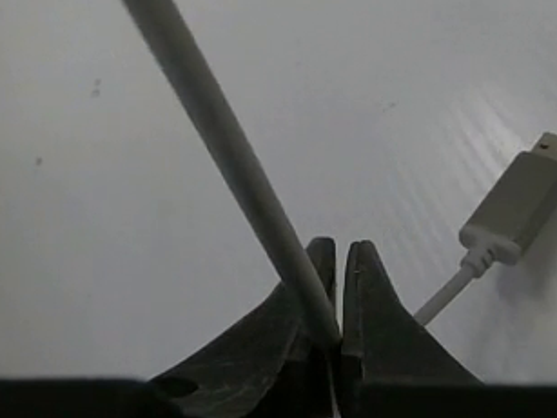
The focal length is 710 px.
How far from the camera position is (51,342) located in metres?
0.283

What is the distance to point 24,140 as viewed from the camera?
1.100 feet

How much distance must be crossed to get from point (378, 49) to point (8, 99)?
192 mm

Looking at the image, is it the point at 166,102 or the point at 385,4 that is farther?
the point at 166,102

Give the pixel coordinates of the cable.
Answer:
(136, 8)

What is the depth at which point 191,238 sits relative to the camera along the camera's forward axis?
26.5cm

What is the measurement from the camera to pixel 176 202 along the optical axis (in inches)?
10.82

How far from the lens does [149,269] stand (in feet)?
0.887

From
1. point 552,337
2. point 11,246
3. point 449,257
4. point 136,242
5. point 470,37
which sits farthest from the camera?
point 11,246

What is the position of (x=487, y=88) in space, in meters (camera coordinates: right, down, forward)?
(0.068, -0.039, 0.223)

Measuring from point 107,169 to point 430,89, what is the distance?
5.47 inches

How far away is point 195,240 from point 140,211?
31mm

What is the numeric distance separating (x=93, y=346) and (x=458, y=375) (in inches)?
8.36

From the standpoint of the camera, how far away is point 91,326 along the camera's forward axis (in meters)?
0.275

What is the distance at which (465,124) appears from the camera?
0.223 metres

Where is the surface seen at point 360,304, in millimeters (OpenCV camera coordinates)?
(12, 14, 104)

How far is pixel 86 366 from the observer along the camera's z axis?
27.0cm

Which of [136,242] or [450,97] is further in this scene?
[136,242]
